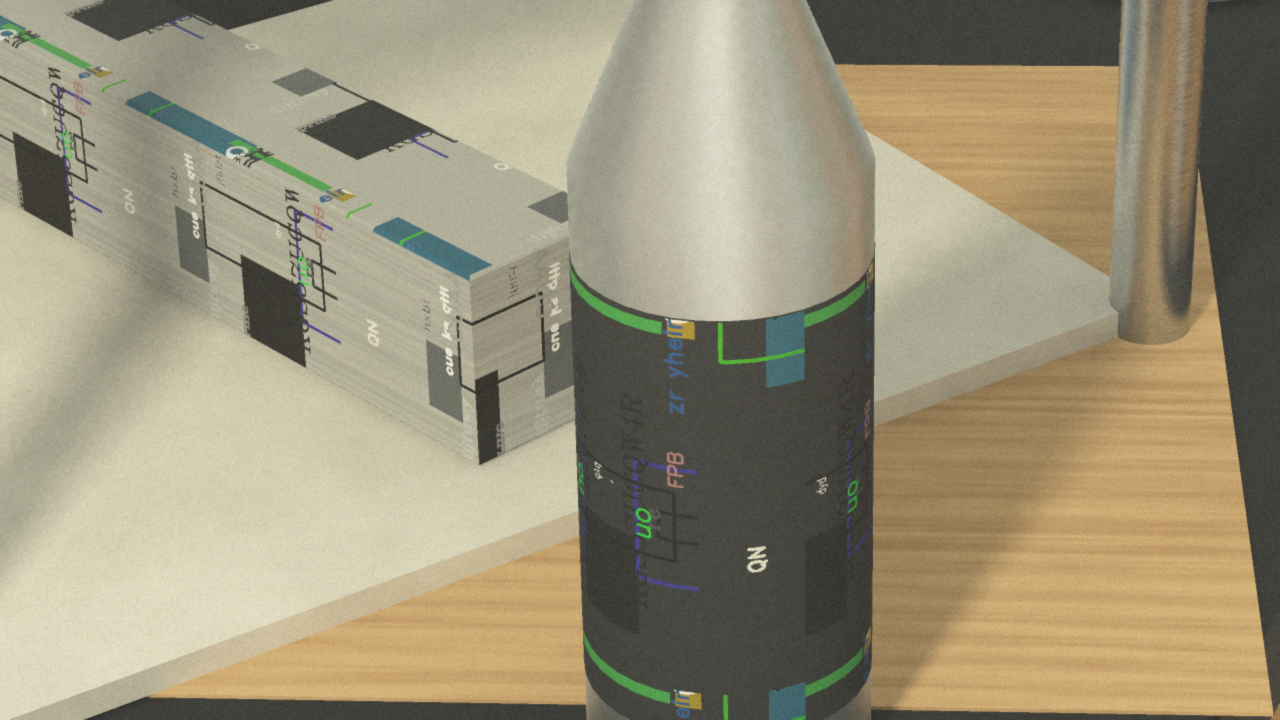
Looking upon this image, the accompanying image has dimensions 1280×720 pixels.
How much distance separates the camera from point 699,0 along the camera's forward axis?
636 millimetres

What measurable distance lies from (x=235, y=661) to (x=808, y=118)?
175 millimetres

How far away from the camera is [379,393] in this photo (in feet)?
2.663

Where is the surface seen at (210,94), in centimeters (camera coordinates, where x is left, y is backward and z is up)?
(9.4, -84.8, 5.8)

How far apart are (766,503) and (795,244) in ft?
0.163

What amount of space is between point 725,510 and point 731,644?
1.09 inches

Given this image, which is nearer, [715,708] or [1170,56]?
[715,708]

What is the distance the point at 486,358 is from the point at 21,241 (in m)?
0.152

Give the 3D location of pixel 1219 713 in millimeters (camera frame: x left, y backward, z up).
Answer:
(-108, -723, -66)

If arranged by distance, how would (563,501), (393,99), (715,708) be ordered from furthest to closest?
(393,99), (563,501), (715,708)

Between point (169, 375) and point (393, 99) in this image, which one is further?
point (393, 99)

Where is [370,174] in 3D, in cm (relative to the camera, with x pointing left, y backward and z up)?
(5.6, -81.2, 3.9)

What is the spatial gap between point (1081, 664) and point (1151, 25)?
147mm

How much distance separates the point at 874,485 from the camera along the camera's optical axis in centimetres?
79.6

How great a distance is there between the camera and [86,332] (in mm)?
847

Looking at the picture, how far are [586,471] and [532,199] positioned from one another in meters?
0.129

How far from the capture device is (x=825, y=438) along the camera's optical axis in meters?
0.669

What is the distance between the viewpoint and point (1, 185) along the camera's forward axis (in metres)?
0.901

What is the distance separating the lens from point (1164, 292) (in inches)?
32.97

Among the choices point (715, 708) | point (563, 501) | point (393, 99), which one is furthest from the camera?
point (393, 99)

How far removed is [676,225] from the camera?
2.109 ft

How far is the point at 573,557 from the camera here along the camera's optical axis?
2.541ft
